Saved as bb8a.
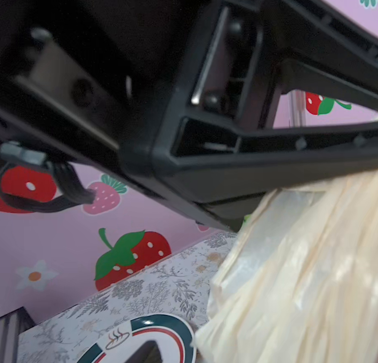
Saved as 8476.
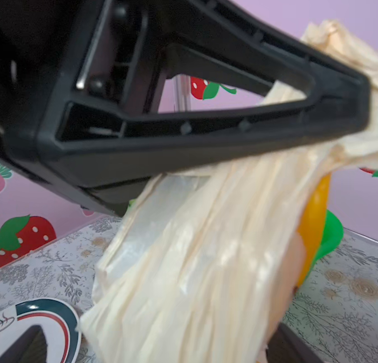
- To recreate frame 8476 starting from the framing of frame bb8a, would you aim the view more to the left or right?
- Right.
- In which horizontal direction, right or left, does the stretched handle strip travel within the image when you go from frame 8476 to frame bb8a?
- Right.
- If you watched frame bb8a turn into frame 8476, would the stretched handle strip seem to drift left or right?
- Left.
